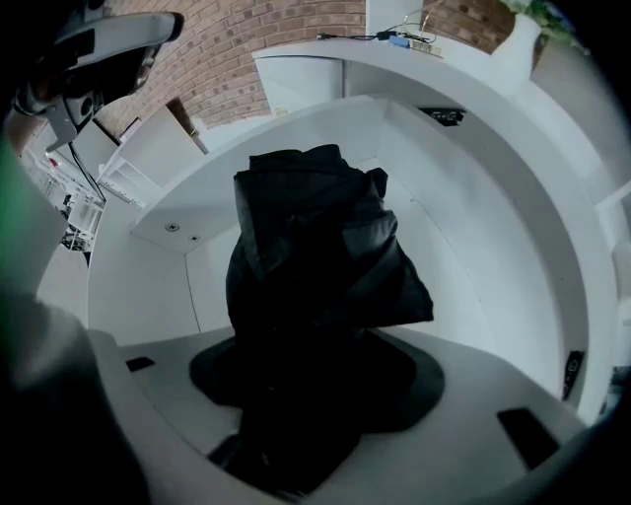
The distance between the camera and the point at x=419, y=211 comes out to 14.2 cm.
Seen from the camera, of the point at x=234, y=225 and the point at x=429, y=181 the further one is the point at x=234, y=225.
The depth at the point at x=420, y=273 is 12.5 cm.
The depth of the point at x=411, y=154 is 11.7 cm.
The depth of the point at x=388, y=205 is 14.7 cm.
